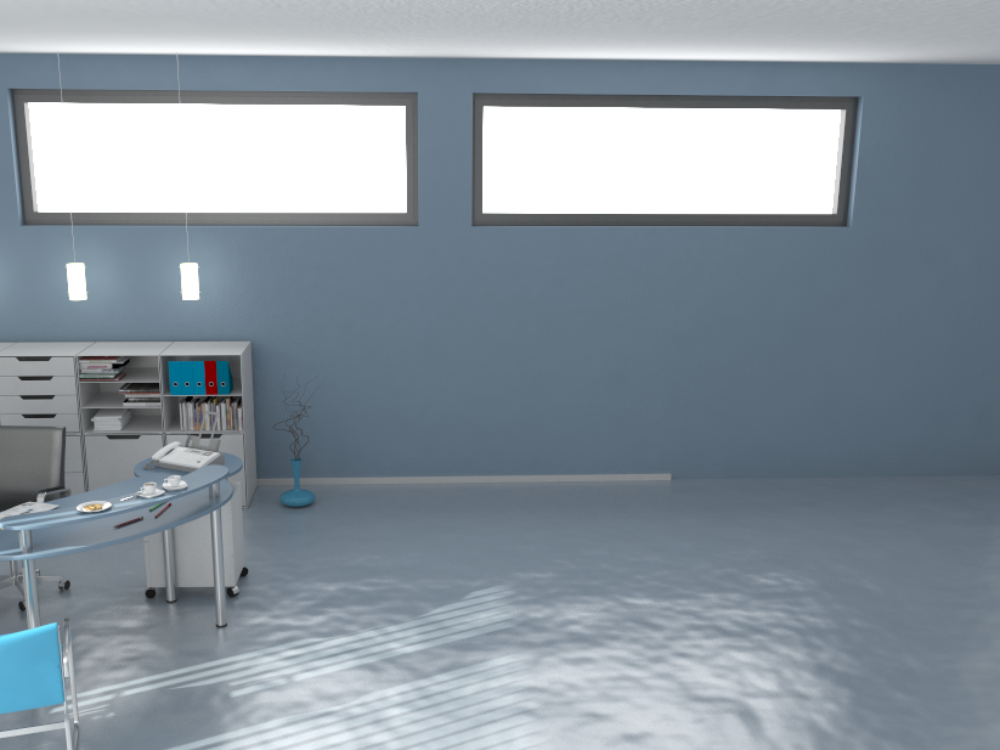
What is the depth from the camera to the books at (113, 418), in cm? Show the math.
Opposite edges: (91, 418), (130, 418)
True size parallel to the image plane ≈ 28.4 cm
Apparent size = 130 - 91 = 39 px
Focal length ≈ 1080 px
Distance = focal length × true size / apparent size = 1080 × 28.4 / 39 = 786.5 cm
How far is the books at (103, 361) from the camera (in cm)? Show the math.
Opposite edges: (78, 361), (127, 361)
True size parallel to the image plane ≈ 34.5 cm
Apparent size = 127 - 78 = 49 px
Distance = focal length × true size / apparent size = 1080 × 34.5 / 49 = 760.4 cm
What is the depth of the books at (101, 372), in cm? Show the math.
Opposite edges: (79, 373), (122, 371)
True size parallel to the image plane ≈ 30.6 cm
Apparent size = √((122 - 79)² + (373 - 371)²) = 43 px
Distance = focal length × true size / apparent size = 1080 × 30.6 / 43 = 768.6 cm
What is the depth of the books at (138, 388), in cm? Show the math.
Opposite edges: (120, 389), (160, 389)
True size parallel to the image plane ≈ 29.4 cm
Apparent size = 160 - 120 = 40 px
Distance = focal length × true size / apparent size = 1080 × 29.4 / 40 = 793.8 cm
